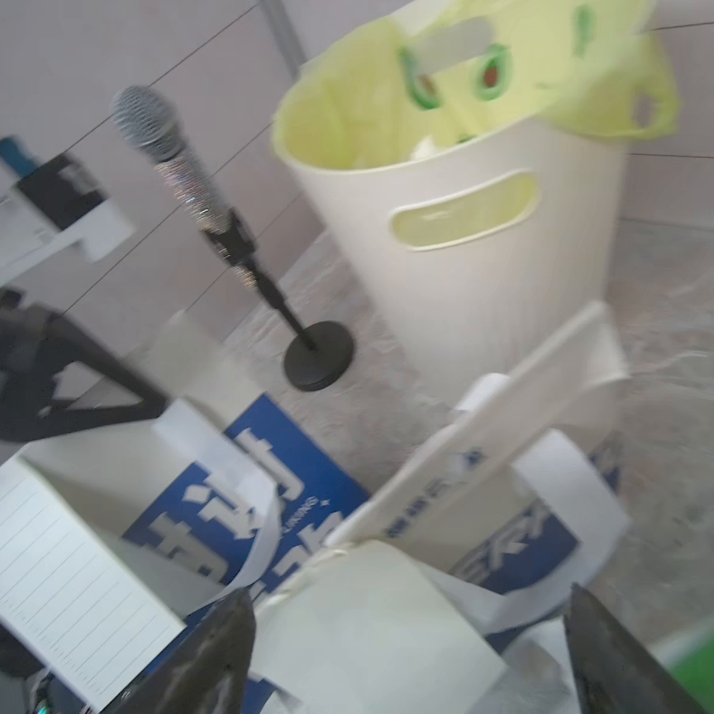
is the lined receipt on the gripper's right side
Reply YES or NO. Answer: NO
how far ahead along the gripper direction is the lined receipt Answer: ~4.2 inches
